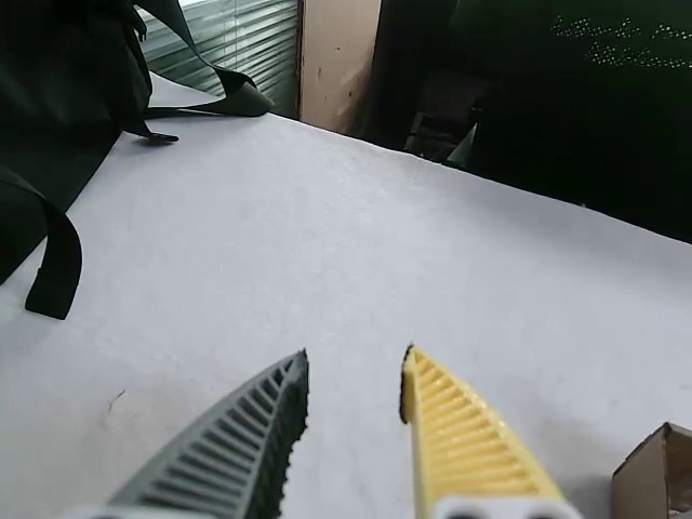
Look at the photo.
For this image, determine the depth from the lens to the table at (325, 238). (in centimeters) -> roughly 37.4 centimetres
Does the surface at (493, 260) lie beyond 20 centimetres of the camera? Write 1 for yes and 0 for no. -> 1
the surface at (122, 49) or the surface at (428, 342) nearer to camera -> the surface at (428, 342)
